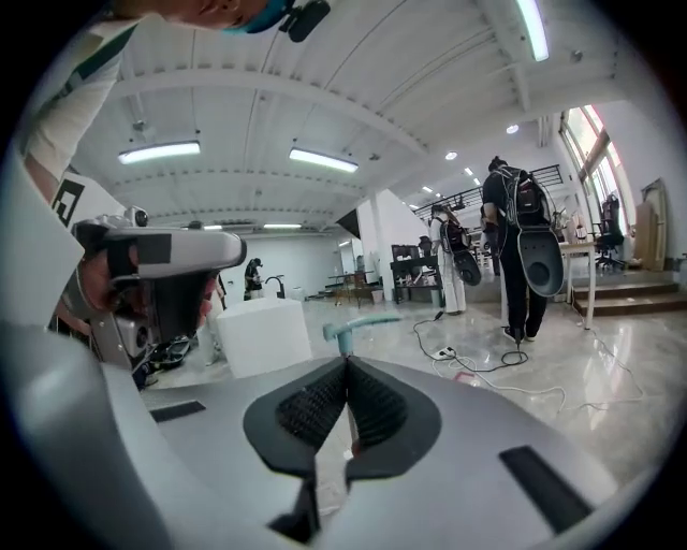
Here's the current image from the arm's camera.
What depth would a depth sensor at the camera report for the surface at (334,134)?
2.12 m.
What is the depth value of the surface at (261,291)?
3.99 m.
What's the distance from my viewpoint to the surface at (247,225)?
4.72 m.
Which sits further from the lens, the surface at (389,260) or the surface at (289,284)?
The surface at (289,284).
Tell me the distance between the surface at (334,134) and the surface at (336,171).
1.06 m.
